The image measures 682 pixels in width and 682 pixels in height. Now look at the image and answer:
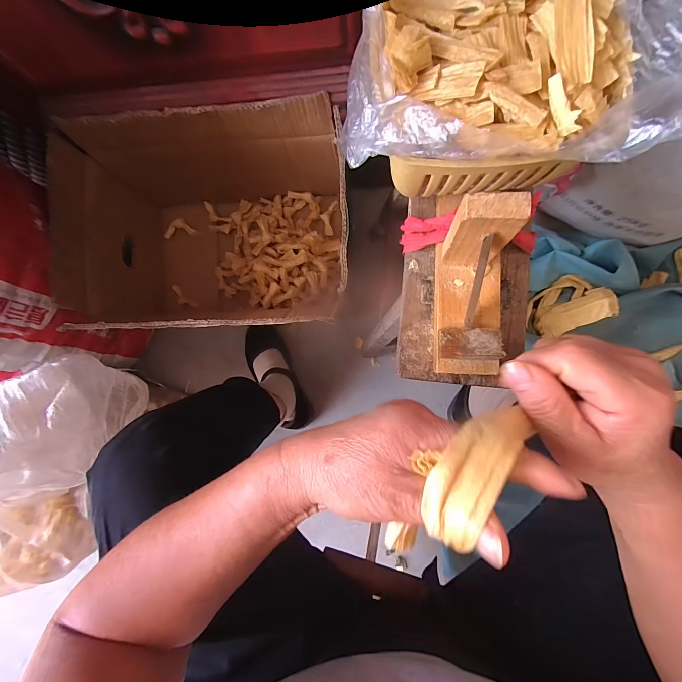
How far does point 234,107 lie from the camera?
45.4cm

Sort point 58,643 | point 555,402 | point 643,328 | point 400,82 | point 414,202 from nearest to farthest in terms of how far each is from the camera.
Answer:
point 555,402, point 58,643, point 400,82, point 414,202, point 643,328

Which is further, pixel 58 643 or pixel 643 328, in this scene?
pixel 643 328

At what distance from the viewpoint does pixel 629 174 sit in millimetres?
458

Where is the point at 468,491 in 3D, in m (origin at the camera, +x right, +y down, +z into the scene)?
(0.058, 0.068, 0.146)

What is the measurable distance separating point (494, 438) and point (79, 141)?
717 mm

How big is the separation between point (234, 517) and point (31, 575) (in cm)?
63.2

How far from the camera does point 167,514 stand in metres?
0.217

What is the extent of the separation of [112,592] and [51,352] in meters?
0.502

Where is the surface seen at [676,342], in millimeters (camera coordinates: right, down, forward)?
(574, 2, 551)

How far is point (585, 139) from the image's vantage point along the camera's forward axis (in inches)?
9.07

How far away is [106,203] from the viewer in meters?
0.586

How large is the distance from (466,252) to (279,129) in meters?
0.385

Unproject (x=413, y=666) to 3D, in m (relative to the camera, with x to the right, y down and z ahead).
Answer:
(0.056, 0.252, 0.250)

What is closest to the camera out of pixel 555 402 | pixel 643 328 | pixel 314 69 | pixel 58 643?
pixel 555 402

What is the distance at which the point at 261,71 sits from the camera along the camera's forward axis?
0.424m

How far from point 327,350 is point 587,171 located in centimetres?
54.3

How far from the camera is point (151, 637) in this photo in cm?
19.8

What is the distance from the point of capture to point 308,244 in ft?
2.022

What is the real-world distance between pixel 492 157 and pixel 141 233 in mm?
682

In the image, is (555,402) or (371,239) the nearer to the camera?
(555,402)

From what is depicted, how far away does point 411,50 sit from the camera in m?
0.246

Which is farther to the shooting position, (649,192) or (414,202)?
(649,192)
